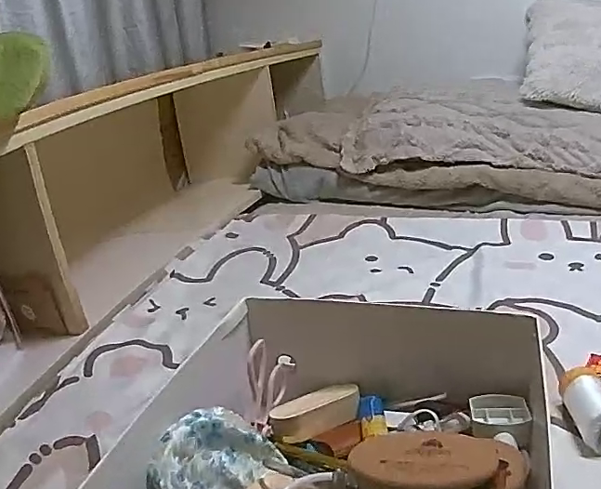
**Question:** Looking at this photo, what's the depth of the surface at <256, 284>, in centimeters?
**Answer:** 82.2 cm

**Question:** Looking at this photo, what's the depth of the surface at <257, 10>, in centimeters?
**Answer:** 151.4 cm

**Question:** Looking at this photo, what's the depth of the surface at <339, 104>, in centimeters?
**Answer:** 136.0 cm

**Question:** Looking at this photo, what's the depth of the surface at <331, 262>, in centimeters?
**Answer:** 86.9 cm

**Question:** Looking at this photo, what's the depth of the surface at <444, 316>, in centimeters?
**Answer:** 46.4 cm

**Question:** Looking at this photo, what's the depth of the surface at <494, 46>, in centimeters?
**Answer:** 134.0 cm

